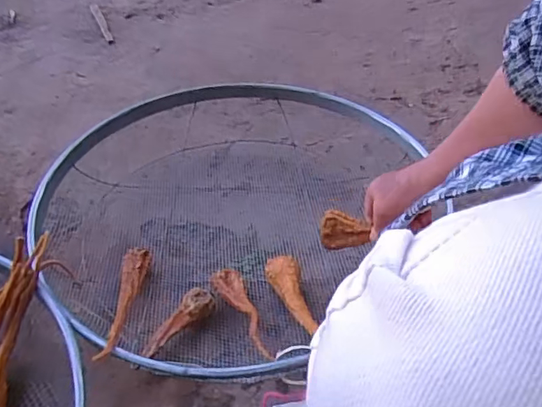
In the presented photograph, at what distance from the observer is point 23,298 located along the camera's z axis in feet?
1.703

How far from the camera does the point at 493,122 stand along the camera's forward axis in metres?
0.416

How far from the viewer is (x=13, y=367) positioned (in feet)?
1.771

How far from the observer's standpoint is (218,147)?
86.8 cm

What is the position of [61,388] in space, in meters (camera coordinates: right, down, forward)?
(-0.217, 0.192, 0.520)

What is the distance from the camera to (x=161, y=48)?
115.9 cm

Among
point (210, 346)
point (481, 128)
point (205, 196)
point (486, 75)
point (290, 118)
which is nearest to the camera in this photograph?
point (481, 128)

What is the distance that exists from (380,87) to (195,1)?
2.177 feet

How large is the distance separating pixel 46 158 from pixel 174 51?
0.434 meters

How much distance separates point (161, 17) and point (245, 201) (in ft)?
2.582

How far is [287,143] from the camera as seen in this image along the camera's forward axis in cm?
88.6

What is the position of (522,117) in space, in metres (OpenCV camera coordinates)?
(0.199, -0.068, 0.396)

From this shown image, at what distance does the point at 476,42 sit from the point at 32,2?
3.900 ft

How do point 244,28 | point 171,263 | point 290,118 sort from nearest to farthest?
point 171,263 → point 290,118 → point 244,28

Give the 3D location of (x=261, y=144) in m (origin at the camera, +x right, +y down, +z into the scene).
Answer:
(-0.016, -0.103, 0.877)

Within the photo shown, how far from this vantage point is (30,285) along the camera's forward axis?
0.524 meters

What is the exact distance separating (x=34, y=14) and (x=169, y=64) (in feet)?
1.667

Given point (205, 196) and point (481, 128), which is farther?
point (205, 196)

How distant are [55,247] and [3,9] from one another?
1001 millimetres

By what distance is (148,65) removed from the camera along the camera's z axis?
1118 millimetres

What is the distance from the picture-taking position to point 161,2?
139.4cm

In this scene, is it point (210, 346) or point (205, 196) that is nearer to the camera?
point (210, 346)

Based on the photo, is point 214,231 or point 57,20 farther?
point 57,20
